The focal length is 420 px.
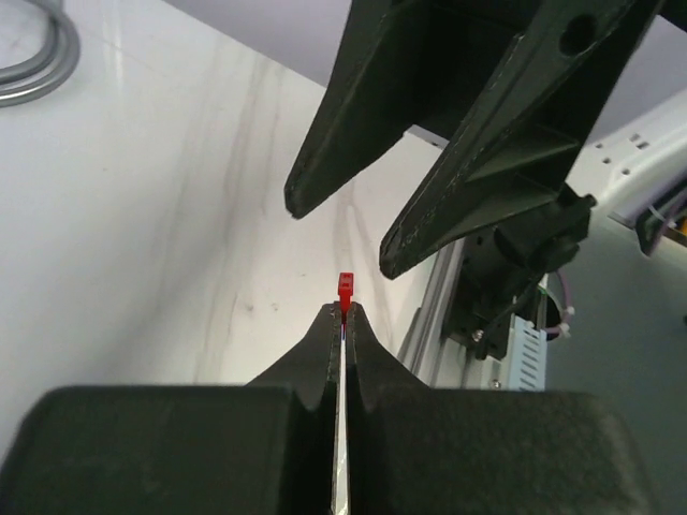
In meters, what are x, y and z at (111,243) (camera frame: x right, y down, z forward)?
(-0.205, -0.014, 0.367)

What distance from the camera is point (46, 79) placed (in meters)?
0.442

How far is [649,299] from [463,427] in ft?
2.282

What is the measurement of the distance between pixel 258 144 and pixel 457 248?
0.272 meters

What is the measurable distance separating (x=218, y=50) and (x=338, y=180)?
1.866 ft

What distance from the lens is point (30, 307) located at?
1.025 ft

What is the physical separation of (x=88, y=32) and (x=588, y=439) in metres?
0.691

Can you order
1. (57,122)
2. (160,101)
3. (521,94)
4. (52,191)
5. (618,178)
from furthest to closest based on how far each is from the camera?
(160,101)
(57,122)
(52,191)
(618,178)
(521,94)

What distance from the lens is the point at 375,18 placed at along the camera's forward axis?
13.5cm

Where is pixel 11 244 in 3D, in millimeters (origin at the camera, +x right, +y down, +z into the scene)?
(-270, -12, 338)

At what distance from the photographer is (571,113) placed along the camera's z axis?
14.0cm

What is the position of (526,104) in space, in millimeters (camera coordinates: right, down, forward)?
(50, -42, 114)

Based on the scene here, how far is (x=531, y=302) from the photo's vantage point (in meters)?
0.487

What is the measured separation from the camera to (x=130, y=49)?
54.9cm

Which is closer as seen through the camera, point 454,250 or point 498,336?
point 498,336

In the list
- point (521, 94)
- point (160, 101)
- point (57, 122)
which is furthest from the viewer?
point (160, 101)

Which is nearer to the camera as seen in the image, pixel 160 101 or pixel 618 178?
pixel 618 178

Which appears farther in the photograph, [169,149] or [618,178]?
[169,149]

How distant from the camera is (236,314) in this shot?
36.4cm

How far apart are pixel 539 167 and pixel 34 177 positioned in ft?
1.395

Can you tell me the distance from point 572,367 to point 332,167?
1.407 feet

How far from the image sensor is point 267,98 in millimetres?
583

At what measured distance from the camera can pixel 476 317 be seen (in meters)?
0.437
